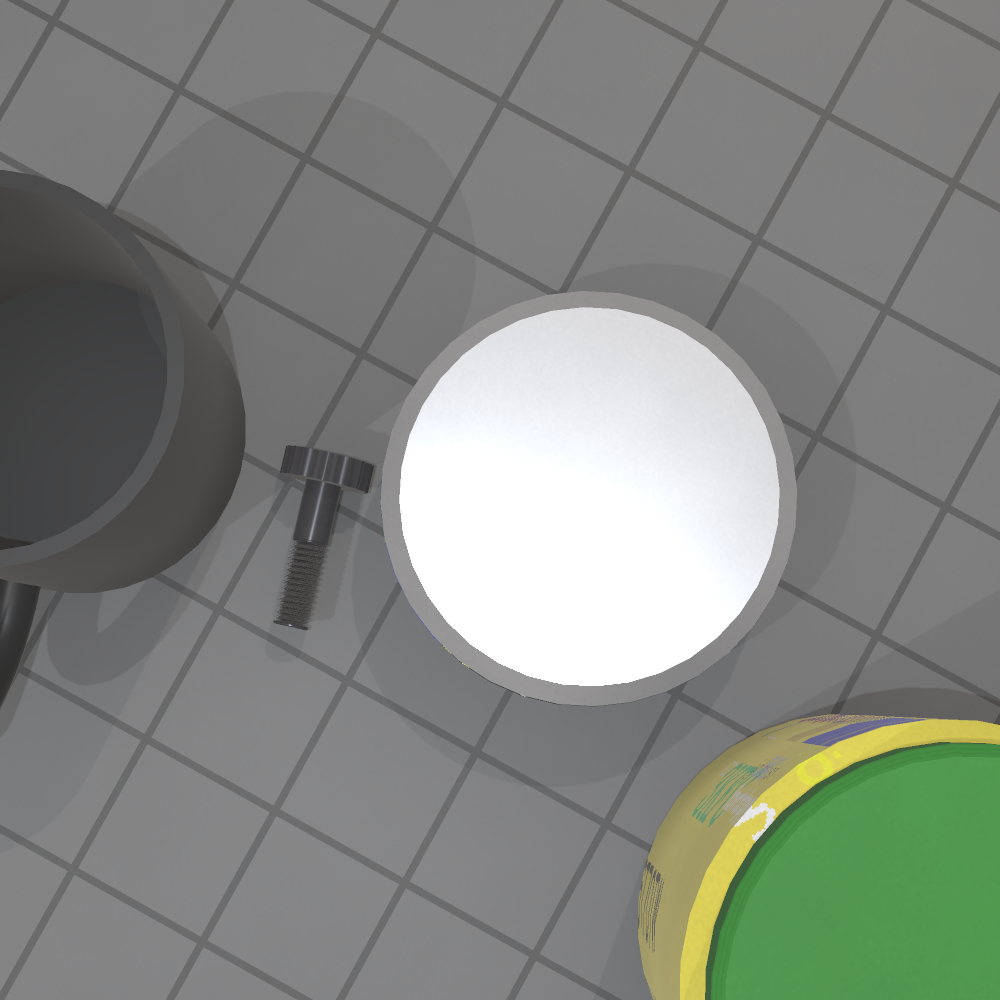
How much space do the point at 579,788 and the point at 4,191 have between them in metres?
0.181

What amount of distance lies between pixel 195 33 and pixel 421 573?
0.136 m

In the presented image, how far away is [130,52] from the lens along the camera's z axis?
54.1 centimetres

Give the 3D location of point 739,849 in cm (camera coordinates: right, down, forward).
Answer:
(3.8, 5.6, 39.4)

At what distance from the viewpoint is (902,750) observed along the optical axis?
38.3 cm

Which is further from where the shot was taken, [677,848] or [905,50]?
[905,50]

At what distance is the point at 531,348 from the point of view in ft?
1.641

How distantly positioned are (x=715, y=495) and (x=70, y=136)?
16.4 centimetres

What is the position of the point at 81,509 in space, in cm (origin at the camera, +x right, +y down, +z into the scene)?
(-9.0, 0.2, 52.9)

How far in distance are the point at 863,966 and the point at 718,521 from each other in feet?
0.457

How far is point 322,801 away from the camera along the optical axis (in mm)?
528

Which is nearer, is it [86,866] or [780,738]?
[780,738]

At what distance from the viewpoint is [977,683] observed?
529 mm

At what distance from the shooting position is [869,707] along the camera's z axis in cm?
52.9

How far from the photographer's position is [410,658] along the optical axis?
20.87 inches

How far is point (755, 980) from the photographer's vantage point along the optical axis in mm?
375

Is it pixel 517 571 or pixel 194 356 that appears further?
pixel 517 571
